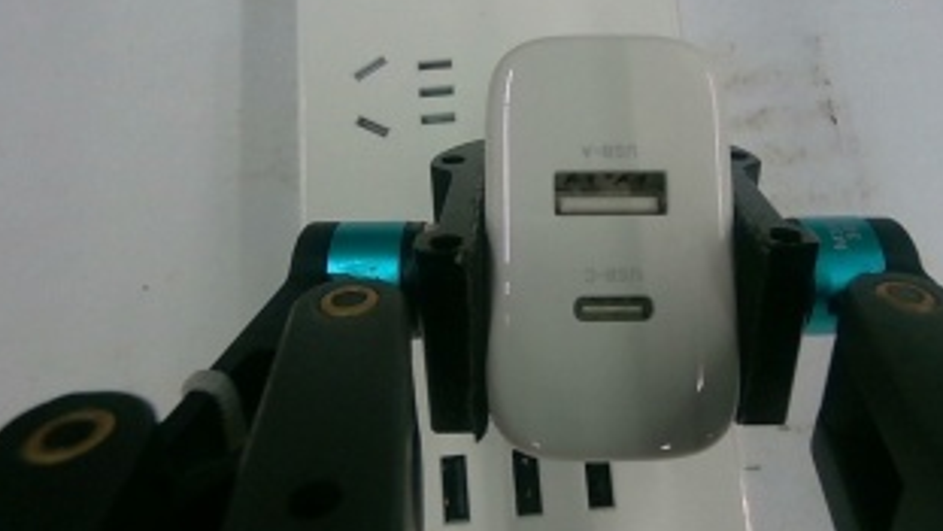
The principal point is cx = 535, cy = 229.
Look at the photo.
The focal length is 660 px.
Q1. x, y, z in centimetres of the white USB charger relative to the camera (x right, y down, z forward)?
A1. (1.0, 0.7, 9.1)

